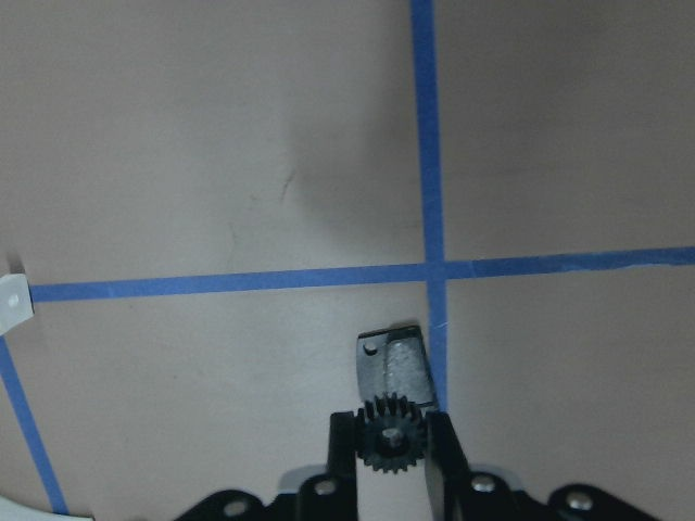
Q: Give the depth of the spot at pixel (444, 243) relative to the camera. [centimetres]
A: Depth: 27.4cm.
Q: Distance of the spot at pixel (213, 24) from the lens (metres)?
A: Maybe 0.237m.
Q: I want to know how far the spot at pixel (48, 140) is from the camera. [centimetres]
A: 25.8cm, roughly.
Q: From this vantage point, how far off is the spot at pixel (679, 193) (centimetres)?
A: The camera is 26.0cm from the spot at pixel (679, 193).
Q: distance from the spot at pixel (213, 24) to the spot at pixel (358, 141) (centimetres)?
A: About 8.7cm apart.
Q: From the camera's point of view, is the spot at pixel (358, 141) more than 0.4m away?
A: no
